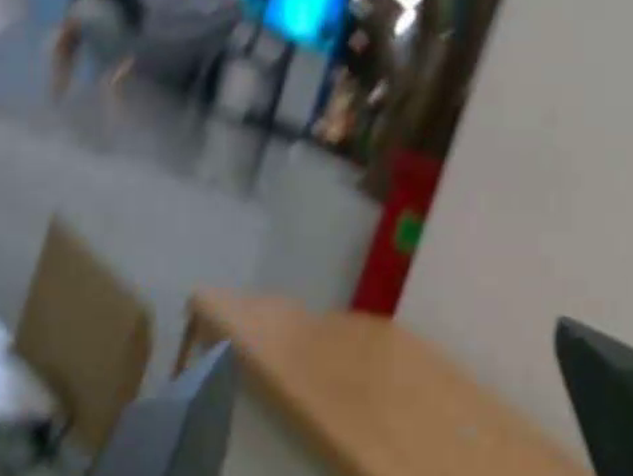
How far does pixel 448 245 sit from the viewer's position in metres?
0.784

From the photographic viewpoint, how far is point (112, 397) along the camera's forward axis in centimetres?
109.9

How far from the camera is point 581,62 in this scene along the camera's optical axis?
70.6cm

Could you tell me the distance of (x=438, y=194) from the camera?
799mm

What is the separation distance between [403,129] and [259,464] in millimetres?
830

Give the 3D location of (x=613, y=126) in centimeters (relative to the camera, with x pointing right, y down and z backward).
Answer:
(31.3, -8.7, -67.7)

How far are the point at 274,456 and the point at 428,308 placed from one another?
0.377 metres

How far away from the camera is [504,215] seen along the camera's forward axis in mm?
743

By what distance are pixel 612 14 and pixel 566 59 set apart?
0.056m

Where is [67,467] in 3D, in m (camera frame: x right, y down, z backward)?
(-0.427, 0.297, -1.116)

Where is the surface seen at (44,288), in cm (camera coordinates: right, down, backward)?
(-50.3, 7.2, -123.1)

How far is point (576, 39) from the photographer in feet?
2.335

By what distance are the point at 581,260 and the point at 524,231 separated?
0.069 meters

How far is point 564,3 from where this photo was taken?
72.4 centimetres

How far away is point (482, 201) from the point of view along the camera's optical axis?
2.498ft

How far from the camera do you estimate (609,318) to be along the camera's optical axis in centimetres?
65.7
